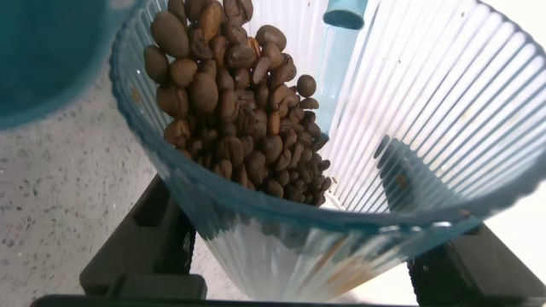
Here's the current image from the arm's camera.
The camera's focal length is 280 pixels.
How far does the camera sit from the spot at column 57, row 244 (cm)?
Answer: 19.7cm
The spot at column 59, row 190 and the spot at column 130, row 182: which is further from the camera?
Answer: the spot at column 130, row 182
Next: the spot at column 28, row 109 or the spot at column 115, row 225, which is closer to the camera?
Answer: the spot at column 28, row 109
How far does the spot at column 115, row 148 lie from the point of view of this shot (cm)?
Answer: 23.1cm
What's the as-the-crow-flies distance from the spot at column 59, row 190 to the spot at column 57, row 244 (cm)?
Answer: 3.9cm
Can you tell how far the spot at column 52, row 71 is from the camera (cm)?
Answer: 13.5cm
